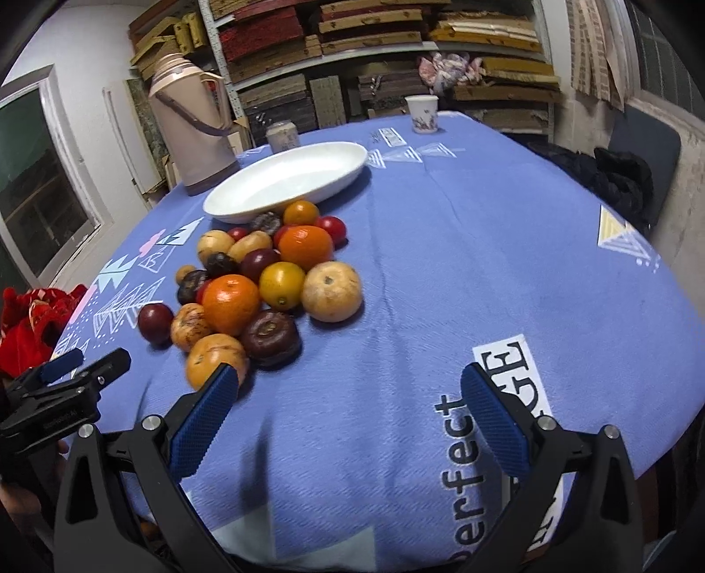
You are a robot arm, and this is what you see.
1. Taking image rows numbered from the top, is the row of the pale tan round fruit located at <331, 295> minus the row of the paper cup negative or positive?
positive
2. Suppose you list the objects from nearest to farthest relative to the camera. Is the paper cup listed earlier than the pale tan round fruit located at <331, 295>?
no
